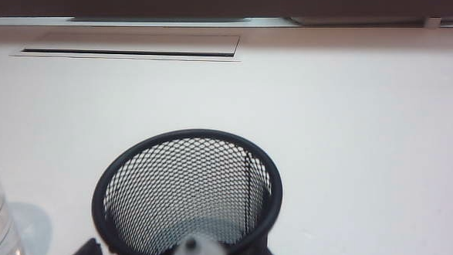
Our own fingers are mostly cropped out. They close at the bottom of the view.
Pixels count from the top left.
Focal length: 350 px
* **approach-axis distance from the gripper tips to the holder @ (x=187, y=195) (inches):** 4.1
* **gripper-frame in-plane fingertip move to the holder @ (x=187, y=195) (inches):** 0.3 left, 3.2 down
